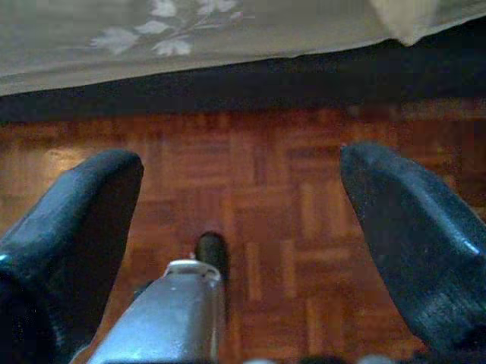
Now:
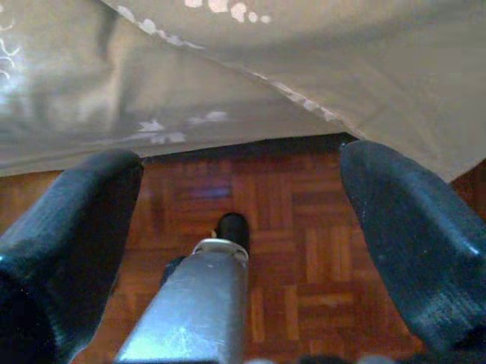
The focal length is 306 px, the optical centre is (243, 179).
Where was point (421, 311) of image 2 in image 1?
on the gripper
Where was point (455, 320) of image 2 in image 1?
on the gripper
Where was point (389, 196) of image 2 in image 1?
on the gripper
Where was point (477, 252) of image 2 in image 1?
on the gripper
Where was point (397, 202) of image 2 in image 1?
on the gripper
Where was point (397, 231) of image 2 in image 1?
on the gripper
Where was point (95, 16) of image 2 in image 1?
out of view
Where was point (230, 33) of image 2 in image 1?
out of view
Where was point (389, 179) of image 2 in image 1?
on the gripper
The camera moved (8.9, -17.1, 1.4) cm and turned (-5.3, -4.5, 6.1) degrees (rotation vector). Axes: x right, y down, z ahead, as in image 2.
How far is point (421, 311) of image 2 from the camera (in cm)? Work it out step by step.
In image 1: it moves with the camera, so can't triangulate
Depth by eye ≈ 6.5 cm
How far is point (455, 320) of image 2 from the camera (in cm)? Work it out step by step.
In image 1: it moves with the camera, so can't triangulate
Depth by eye ≈ 5.8 cm
